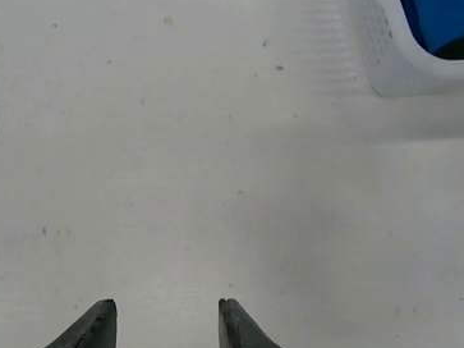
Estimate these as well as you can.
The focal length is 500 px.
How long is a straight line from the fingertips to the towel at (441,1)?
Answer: 422 millimeters
